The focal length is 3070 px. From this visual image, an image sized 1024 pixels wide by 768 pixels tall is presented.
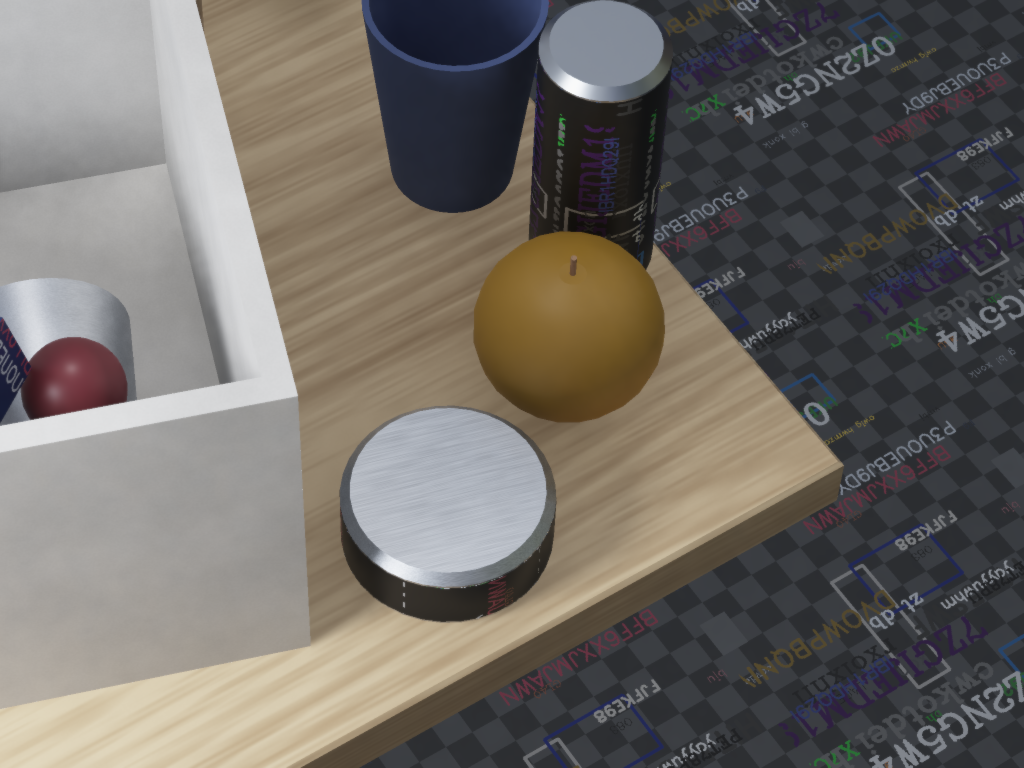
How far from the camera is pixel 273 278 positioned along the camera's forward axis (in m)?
1.302

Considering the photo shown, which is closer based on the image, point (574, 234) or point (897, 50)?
point (574, 234)

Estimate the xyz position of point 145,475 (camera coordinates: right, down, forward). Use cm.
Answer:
(-12.8, 3.2, 107.6)

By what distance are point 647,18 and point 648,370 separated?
0.140 meters

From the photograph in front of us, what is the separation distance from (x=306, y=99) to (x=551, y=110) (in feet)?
0.597

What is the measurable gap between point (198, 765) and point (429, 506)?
0.439 feet

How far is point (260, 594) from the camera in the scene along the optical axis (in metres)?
1.159

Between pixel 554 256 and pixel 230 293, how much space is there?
156mm

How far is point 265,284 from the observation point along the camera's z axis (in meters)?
1.088

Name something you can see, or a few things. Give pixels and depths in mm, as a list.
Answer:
- ball (72, 378): 1133 mm
- can (600, 124): 1205 mm

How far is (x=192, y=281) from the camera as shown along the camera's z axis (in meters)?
1.296

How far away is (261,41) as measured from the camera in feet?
4.524

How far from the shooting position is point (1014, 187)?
2.315 metres

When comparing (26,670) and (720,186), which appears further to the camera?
(720,186)

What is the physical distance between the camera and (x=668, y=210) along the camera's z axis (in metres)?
2.293

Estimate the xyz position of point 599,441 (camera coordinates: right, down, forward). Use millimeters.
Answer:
(36, 24, 1258)

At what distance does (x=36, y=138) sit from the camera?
1.299 meters

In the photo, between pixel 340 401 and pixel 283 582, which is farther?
pixel 340 401
